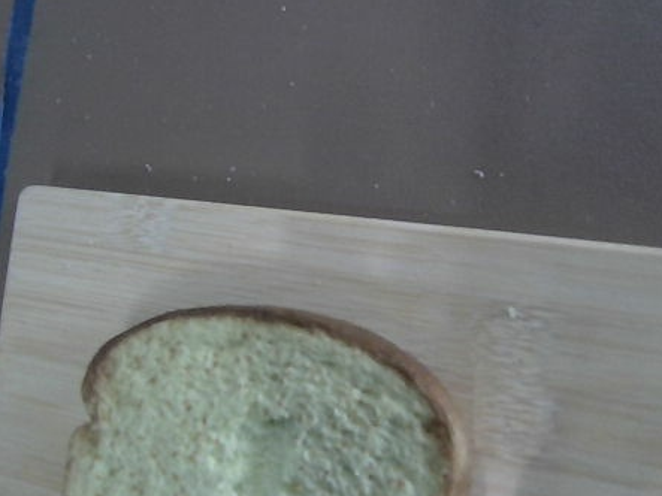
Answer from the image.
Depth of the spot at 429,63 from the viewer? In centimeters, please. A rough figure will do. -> around 20 cm
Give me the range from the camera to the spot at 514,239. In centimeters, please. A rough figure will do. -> around 17 cm
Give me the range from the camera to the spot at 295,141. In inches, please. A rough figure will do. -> around 8 in
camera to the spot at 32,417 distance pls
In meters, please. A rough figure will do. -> around 0.22 m
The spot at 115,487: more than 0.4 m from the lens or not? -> no
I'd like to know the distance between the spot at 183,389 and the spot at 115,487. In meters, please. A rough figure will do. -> around 0.03 m
